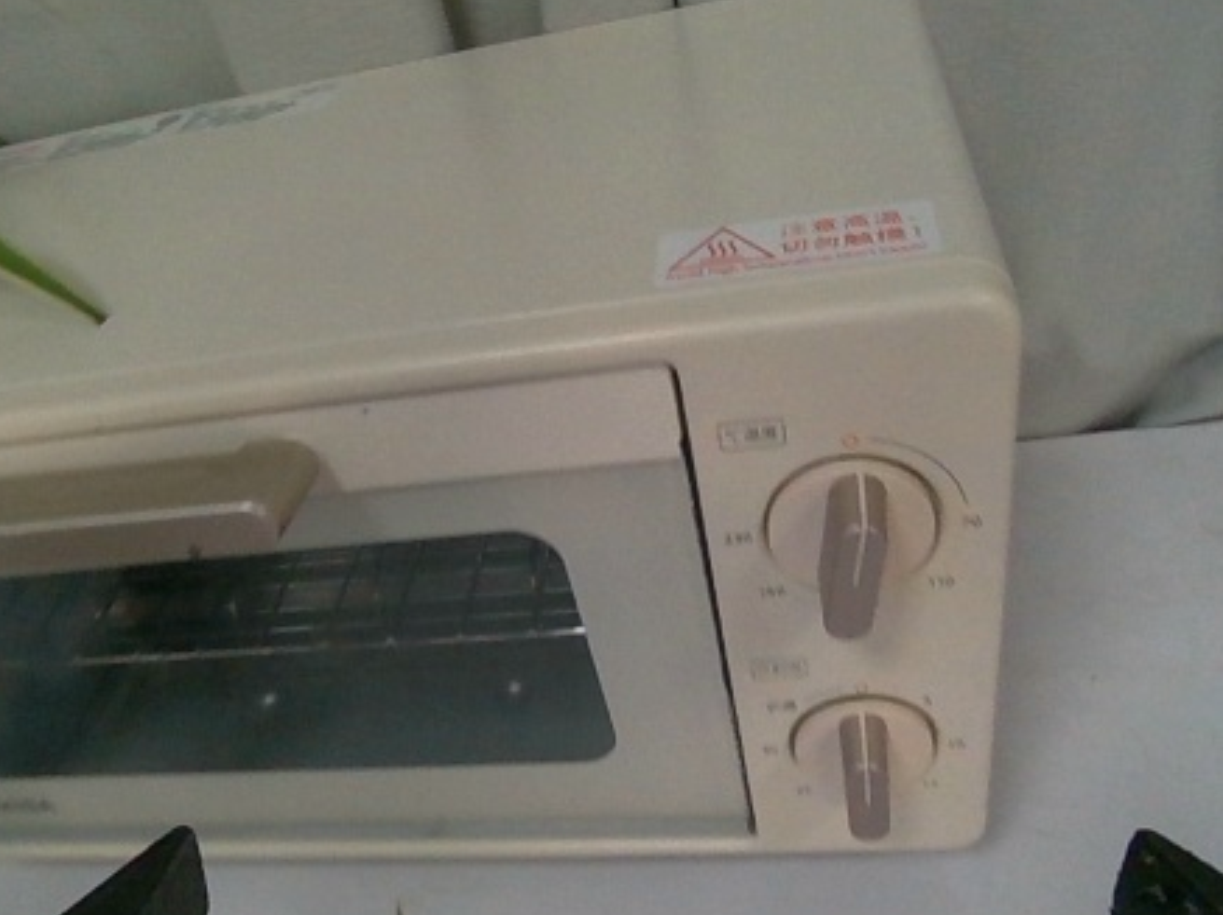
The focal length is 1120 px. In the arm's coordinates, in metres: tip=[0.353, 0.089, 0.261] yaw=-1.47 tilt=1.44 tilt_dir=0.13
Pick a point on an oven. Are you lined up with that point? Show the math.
Oven: pixel (351, 426)
Going straight down, the gripper lands: below the image
Error right in the image ≈ -0.055 m
Error up in the image ≈ 0.141 m
Image right, in the arm's axes = (cos(yaw), sin(yaw)) = (cos(-1.47), sin(-1.47)) = (0.101, -0.995)
Image up, in the arm's axes = (-sin(yaw), cos(yaw)) = (0.995, 0.101)
Move = error right × image right + error up × image up = -0.055 × (0.101, -0.995) + 0.141 × (0.995, 0.101) = (0.135, 0.069) m
Target = tip + move = (0.353, 0.089) + (0.135, 0.069) = (0.488, 0.158) m
Length of the move = √(0.135² + 0.069²) = 0.152 m
Lined up (within 0.02 m)? 0.152 ≥ 0.02, so no
